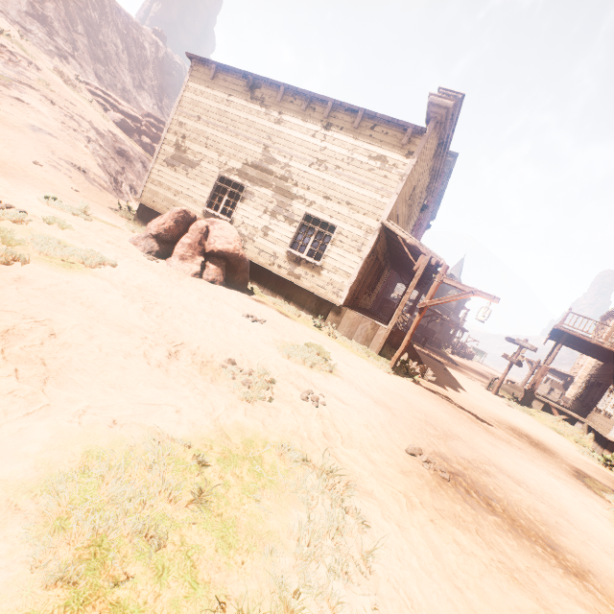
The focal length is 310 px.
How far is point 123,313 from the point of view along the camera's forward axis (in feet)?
13.4

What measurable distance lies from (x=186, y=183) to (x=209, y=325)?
379 inches

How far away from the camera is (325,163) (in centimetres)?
1084

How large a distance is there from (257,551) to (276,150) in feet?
39.6

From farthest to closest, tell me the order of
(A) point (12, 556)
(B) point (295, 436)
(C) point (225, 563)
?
(B) point (295, 436) > (C) point (225, 563) > (A) point (12, 556)

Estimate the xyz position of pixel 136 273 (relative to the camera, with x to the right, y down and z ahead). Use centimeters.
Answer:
(-336, -65, 605)

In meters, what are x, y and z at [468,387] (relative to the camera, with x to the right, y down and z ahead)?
(7.50, 3.72, 14.24)

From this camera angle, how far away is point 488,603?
2271 millimetres

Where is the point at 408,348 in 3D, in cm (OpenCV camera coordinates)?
(448, 185, 1360)

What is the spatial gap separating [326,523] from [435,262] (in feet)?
29.3

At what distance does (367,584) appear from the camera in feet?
6.31

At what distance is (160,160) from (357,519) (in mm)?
14671

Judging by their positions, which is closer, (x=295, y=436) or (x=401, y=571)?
(x=401, y=571)

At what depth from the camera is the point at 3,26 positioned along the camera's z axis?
80.7 feet

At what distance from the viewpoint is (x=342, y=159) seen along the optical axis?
10.7 meters

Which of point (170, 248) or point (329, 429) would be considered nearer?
point (329, 429)

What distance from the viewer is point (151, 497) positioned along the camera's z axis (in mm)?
1795

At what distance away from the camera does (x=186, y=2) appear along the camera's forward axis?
74188mm

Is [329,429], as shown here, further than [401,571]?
Yes

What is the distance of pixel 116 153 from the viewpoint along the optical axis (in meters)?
23.2

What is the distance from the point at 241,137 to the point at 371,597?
1331 cm

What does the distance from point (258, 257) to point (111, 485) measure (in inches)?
403

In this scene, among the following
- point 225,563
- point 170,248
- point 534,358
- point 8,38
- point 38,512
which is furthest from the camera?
point 534,358
